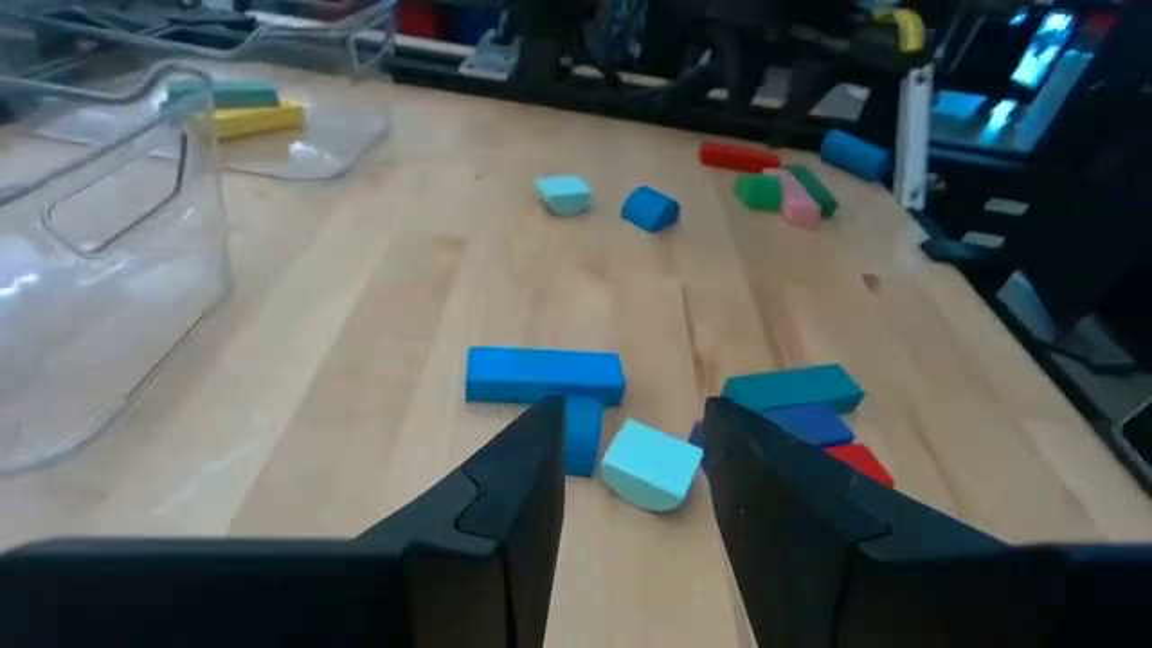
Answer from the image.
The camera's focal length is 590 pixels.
If a scanner read this picture from top to bottom, which of the blue block @ (513, 375) or the light-blue cube @ (562, 189) would get scanned last?
Answer: The blue block.
Is it false that the blue block @ (513, 375) is closer to the camera than the light-blue cube @ (562, 189)?
Answer: No.
